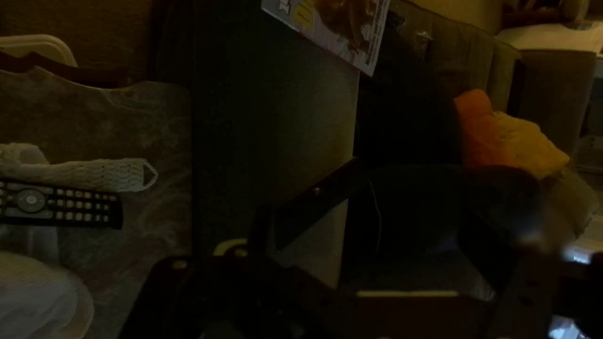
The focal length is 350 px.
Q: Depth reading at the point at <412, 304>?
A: 9.3 centimetres
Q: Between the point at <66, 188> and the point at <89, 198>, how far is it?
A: 2.7 centimetres
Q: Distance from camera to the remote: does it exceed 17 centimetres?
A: Yep
